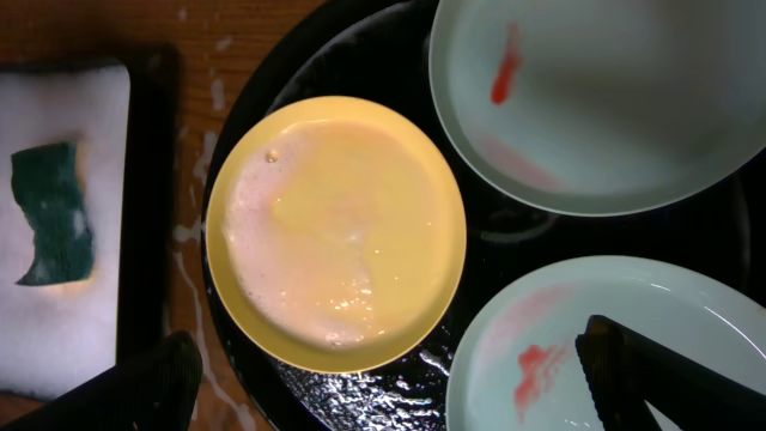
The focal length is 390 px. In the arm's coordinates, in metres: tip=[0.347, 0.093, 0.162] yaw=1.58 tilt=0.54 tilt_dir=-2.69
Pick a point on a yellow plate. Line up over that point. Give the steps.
Yellow plate: at (341, 234)
Where the gripper would land: (442, 283)
Gap right in the picture ~ -0.071 m
Gap up in the picture ~ 0.031 m
Picture right, in the arm's axes = (cos(yaw), sin(yaw)) = (cos(1.58), sin(1.58)) = (-0.009, 1.000)
Picture up, in the arm's axes = (-sin(yaw), cos(yaw)) = (-1.000, -0.009)
Move = gap right * picture right + gap up * picture up = -0.071 * (-0.009, 1.000) + 0.031 * (-1.000, -0.009) = (-0.030, -0.071) m
Goal = tip + move = (0.347, 0.093) + (-0.030, -0.071) = (0.317, 0.022) m
Distance to move = sqrt((-0.030)**2 + (-0.071)**2) = 0.077 m
Already lined up (within 0.02 m)? 0.077 >= 0.02, so no
